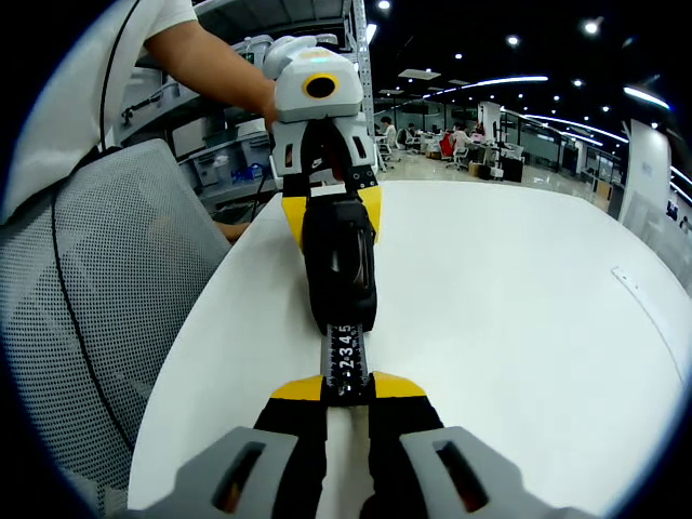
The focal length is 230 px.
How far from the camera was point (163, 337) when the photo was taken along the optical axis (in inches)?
6.34

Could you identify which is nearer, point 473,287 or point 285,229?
point 473,287

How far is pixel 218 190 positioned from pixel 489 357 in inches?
50.53

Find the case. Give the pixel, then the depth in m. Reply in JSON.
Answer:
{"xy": [338, 261], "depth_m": 0.138}

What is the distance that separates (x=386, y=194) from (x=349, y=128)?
0.27 metres

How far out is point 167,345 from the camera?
0.16 meters

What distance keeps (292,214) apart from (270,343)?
0.10m

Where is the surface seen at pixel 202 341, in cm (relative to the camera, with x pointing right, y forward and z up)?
(-12.6, 15.7, -6.3)

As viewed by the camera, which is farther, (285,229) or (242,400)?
(285,229)

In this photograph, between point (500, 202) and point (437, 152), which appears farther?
point (437, 152)

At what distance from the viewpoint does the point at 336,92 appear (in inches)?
5.93

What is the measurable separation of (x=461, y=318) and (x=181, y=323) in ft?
0.88

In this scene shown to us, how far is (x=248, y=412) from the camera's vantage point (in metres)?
0.11

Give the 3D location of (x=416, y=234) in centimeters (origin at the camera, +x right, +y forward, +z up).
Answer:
(8.7, 29.0, 4.3)

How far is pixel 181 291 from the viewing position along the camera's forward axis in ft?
0.65

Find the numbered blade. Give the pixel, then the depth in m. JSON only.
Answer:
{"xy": [346, 358], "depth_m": 0.127}

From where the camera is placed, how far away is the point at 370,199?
0.619ft

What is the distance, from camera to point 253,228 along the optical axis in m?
0.35

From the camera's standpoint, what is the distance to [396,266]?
0.23 m
